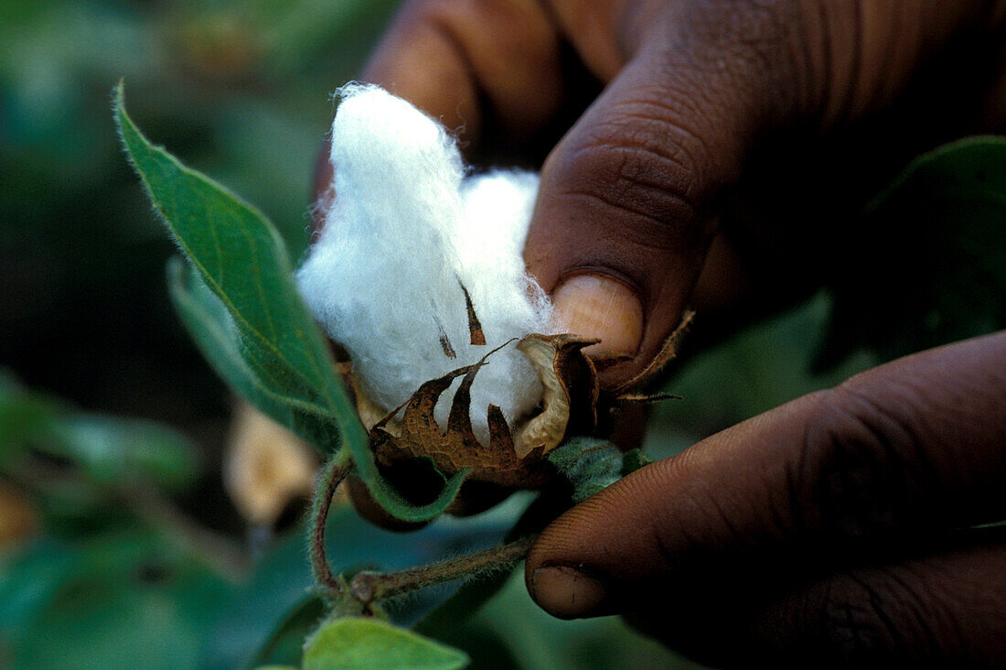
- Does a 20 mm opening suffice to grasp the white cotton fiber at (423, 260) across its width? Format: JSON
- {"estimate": false}
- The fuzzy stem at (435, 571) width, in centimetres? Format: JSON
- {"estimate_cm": 0.3}
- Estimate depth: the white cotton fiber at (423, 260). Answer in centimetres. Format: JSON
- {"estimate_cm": 17.7}
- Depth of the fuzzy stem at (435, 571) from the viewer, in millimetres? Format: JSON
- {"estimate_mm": 169}
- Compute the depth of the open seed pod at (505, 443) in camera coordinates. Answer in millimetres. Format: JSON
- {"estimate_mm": 169}
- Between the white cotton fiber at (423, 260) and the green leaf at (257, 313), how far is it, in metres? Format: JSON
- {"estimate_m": 0.032}
